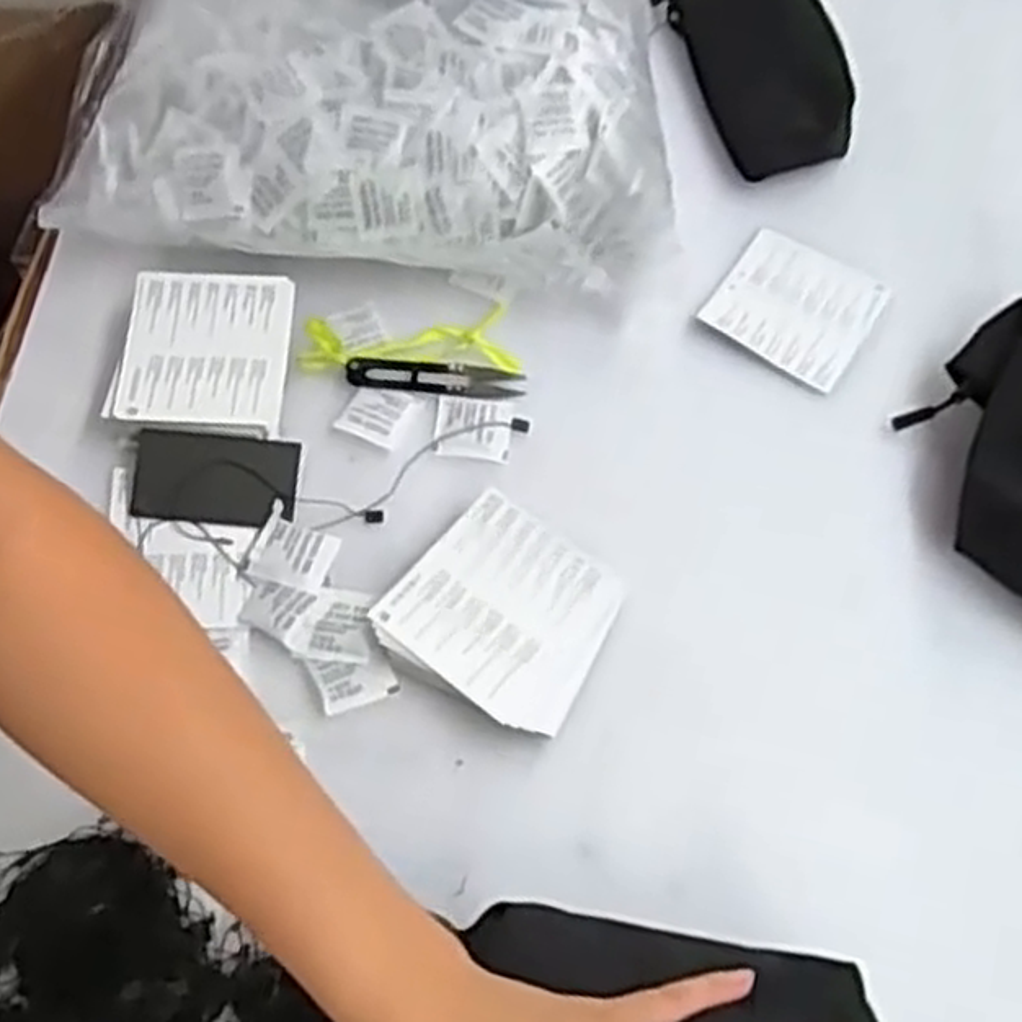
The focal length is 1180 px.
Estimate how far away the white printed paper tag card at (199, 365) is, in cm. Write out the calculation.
Edges: (119, 360), (289, 359)
Physical size ≈ 9.8 cm
Apparent size = √((289 - 119)² + (360 - 359)²) = 170 px
Distance from the camera = focal length · physical size / apparent size = 1180 · 9.8 / 170 = 68.0 cm
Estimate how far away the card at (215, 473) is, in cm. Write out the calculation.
Edges: (132, 474), (297, 487)
Physical size ≈ 9.1 cm
Apparent size = √((297 - 132)² + (487 - 474)²) = 166 px
Distance from the camera = focal length · physical size / apparent size = 1180 · 9.1 / 166 = 64.7 cm
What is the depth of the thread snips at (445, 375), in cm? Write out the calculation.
Edges: (343, 369), (526, 387)
Physical size ≈ 10.8 cm
Apparent size = √((526 - 343)² + (387 - 369)²) = 184 px
Distance from the camera = focal length · physical size / apparent size = 1180 · 10.8 / 184 = 69.3 cm
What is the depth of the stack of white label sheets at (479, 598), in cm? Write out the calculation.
Edges: (381, 596), (566, 718)
Physical size ≈ 11.4 cm
Apparent size = √((566 - 381)² + (718 - 596)²) = 222 px
Distance from the camera = focal length · physical size / apparent size = 1180 · 11.4 / 222 = 60.6 cm
